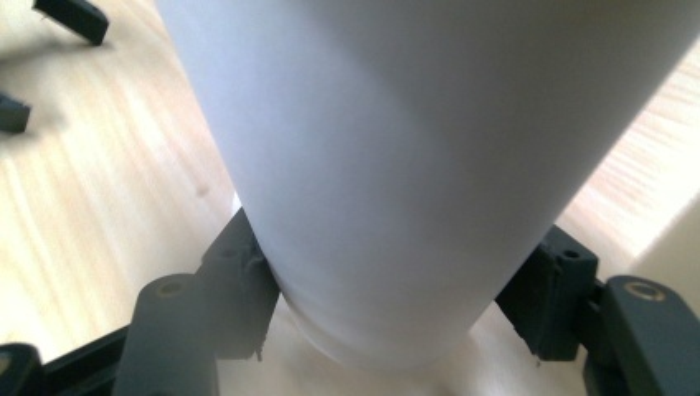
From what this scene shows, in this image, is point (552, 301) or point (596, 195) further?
point (596, 195)

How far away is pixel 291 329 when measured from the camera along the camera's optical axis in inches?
4.92

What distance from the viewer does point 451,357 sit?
0.12 meters

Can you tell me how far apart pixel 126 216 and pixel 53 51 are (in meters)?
0.19

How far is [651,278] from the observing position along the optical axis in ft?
0.44

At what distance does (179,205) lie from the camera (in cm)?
16.4

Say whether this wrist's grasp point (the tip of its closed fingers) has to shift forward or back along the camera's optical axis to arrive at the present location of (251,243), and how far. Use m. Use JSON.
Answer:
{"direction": "back", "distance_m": 0.034}

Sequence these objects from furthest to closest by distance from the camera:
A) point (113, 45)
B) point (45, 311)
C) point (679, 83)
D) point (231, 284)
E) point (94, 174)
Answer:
point (113, 45)
point (679, 83)
point (94, 174)
point (45, 311)
point (231, 284)

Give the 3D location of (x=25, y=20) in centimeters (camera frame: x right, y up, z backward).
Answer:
(-25.9, 14.2, -28.6)

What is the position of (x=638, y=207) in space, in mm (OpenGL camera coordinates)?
(128, -4, -157)

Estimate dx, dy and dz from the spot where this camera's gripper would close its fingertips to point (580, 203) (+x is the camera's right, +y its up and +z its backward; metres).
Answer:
(0.094, 0.004, -0.047)

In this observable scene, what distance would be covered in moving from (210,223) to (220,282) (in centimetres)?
9.4

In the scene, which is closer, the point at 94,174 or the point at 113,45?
the point at 94,174

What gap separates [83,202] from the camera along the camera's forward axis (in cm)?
16.8

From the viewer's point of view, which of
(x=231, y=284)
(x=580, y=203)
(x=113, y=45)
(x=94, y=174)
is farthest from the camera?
(x=113, y=45)

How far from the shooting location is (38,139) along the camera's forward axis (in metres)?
0.20

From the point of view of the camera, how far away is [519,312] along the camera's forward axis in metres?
0.08

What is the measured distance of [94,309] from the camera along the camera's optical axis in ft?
0.43

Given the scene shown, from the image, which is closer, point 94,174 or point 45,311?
point 45,311

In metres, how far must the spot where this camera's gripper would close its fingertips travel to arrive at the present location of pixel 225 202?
0.08

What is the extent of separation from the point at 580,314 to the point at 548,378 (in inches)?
2.31

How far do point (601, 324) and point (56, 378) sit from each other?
0.09m

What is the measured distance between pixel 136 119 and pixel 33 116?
6.3 centimetres

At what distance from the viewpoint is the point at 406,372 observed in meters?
0.10

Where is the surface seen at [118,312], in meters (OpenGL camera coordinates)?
(-0.085, -0.042, -0.131)

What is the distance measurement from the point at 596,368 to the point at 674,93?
0.724ft

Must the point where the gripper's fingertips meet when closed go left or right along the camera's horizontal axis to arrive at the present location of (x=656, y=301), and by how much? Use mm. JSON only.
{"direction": "right", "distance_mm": 42}
